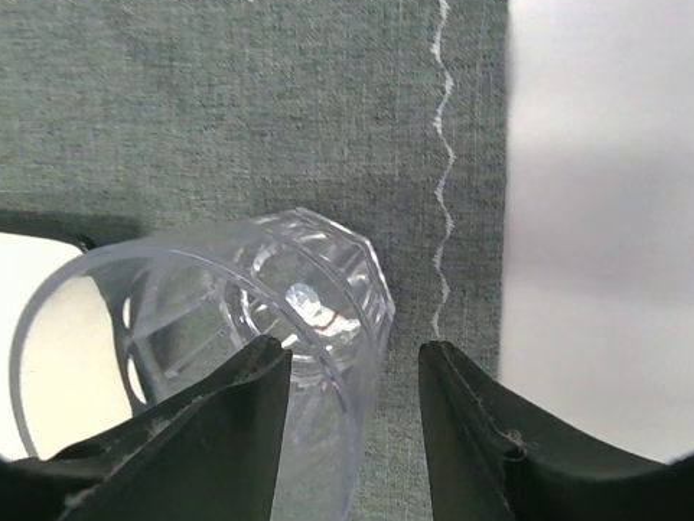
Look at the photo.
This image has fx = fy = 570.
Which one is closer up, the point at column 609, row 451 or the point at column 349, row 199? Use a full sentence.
In the comparison between the point at column 609, row 451 and the point at column 349, row 199, the closer to the camera is the point at column 609, row 451.

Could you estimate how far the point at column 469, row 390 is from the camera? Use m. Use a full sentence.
In this image, the depth of the point at column 469, row 390 is roughly 0.100 metres.

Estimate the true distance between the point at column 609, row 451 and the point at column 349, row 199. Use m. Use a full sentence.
The actual distance between the point at column 609, row 451 and the point at column 349, row 199 is close to 0.129 metres.

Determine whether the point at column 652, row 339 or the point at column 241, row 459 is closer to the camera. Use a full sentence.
Of the point at column 652, row 339 and the point at column 241, row 459, nearest the camera position is the point at column 241, row 459.

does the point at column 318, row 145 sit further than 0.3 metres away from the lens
No.

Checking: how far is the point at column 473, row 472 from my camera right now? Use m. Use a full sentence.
The camera's distance to the point at column 473, row 472 comes out to 0.082 metres.

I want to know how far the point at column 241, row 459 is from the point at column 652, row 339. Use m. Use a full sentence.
The direct distance between the point at column 241, row 459 and the point at column 652, row 339 works out to 0.142 metres.

